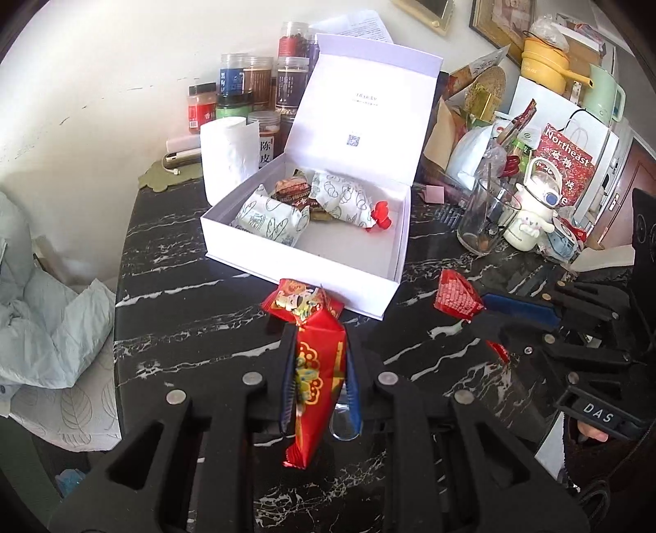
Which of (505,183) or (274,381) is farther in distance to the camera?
(505,183)

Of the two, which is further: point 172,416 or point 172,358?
point 172,358

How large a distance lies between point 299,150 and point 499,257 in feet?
1.342

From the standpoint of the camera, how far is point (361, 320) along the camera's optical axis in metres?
0.260

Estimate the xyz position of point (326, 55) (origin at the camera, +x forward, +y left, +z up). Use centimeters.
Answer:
(36.0, -1.2, 39.5)

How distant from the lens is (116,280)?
57.8 centimetres

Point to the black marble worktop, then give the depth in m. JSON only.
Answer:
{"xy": [184, 328], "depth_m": 0.225}

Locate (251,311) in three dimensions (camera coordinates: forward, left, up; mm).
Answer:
(252, 71, -50)

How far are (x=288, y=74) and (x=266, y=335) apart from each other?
16.90 inches

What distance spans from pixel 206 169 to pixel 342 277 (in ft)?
0.835

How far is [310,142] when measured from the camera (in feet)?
1.291

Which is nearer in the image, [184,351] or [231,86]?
[184,351]

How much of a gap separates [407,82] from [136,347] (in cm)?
55.0

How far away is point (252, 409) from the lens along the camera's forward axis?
0.066 meters

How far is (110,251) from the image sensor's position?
21.55 inches

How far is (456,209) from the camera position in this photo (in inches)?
18.52

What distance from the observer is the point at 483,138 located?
37.3cm

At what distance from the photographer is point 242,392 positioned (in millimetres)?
69
